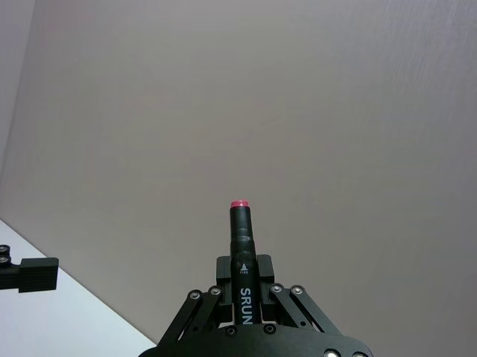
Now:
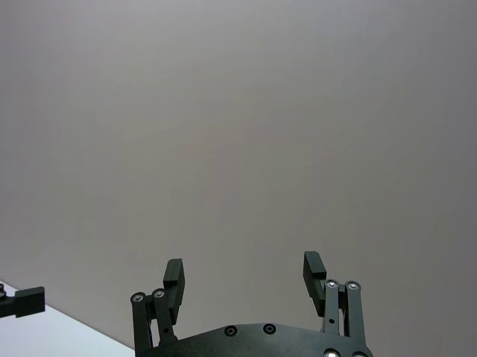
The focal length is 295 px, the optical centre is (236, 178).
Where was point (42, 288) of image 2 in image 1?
[54, 260]
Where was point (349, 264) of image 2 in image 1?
[440, 294]
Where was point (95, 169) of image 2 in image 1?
[134, 131]
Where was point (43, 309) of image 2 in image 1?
[54, 287]
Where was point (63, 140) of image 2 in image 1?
[104, 96]
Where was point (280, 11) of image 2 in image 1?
out of view
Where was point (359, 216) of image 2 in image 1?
[466, 235]
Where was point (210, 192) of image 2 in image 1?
[264, 175]
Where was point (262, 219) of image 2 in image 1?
[327, 217]
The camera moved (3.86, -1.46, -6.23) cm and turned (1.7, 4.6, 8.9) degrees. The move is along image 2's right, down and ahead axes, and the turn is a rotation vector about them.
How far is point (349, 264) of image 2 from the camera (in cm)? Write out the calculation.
Same point in image 1: (440, 294)
Lens distortion: small
With the camera's turn undone = (440, 294) rotated by (-1.7, -4.6, -8.9) degrees = (424, 268)
Shift in x = 424 − 349 = 75 px
Pixels from centre = 424 − 236 = 188 px
Depth = (focal length × move right − pixels from centre × move ahead) ÷ shift = (295 × 3.86 − 188 × (-6.23)) ÷ 75 = (1138.7 − (-1171.24)) ÷ 75 = 2309.94 ÷ 75 = 30.8 cm
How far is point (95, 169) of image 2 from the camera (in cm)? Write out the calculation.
Same point in image 1: (134, 131)
Lens distortion: small
With the camera's turn undone = (134, 131) rotated by (-1.7, -4.6, -8.9) degrees = (102, 157)
Shift in y = 157 − 169 = -12 px
Pixels from centre = 157 − 178 = -21 px
Depth = (focal length × move down − pixels from centre × move ahead) ÷ shift = (295 × (-1.46) − (-21) × (-6.23)) ÷ (-12) = (-430.7 − 130.83) ÷ (-12) = -561.53 ÷ (-12) = 46.8 cm
